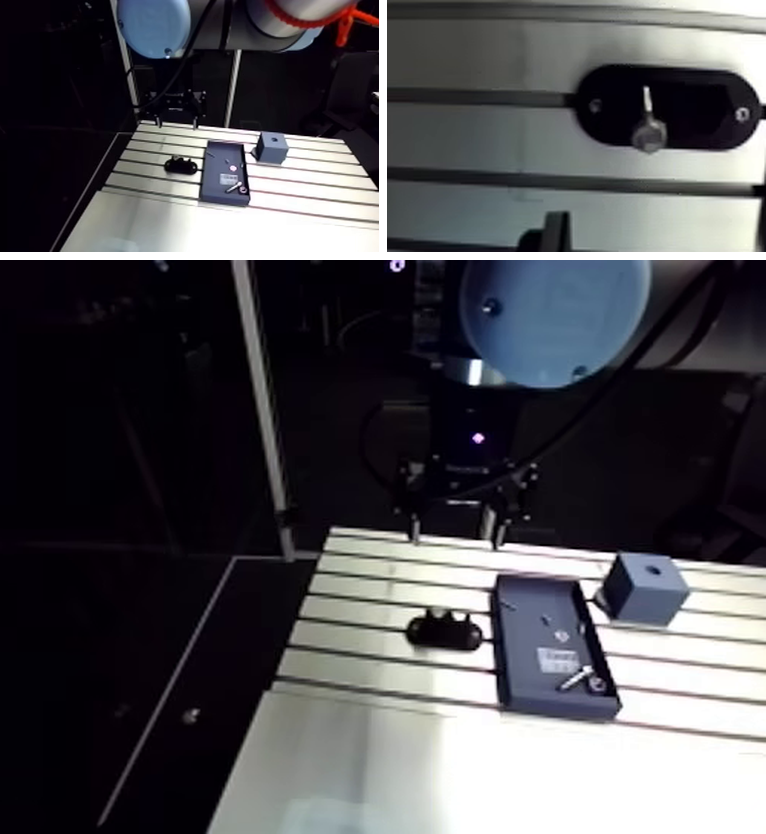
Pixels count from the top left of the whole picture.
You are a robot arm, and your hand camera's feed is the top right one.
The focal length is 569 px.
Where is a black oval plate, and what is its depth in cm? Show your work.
Location: (699, 108)
Endpoints: (564, 102), (761, 115)
Apparent size = √((761 − 564)² + (115 − 102)²) = 197 px
Actual size ≈ 11.3 cm
Distance from the camera = focal length × actual size ÷ apparent size = 569 × 11.3 ÷ 197 = 32.6 cm
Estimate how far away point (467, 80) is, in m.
0.314
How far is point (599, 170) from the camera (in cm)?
33.2
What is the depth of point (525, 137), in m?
0.325
